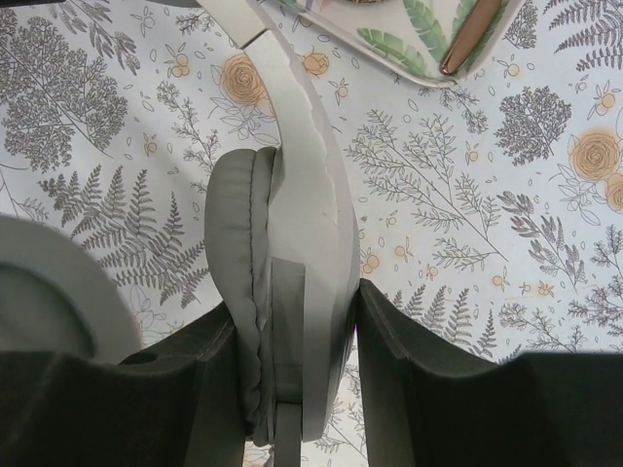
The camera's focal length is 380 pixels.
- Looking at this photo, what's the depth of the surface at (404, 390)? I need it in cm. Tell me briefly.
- Estimated at 6 centimetres.
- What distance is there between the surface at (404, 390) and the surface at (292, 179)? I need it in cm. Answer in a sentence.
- The distance is about 6 centimetres.
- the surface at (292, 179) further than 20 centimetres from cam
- No
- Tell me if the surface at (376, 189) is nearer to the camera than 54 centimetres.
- Yes
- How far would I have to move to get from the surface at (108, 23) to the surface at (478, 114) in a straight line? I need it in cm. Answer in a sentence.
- My estimate is 30 centimetres.
